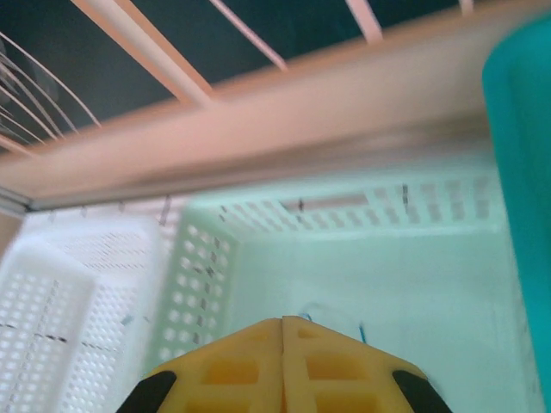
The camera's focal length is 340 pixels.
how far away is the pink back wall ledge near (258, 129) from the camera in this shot Looks like 341 mm.
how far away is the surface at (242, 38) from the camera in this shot Looks like 247 mm.
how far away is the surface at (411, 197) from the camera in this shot Looks like 229 mm.
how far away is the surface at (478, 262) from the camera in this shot Looks like 240 mm.
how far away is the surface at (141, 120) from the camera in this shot Looks like 365 mm.
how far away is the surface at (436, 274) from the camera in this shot Looks like 251 mm.
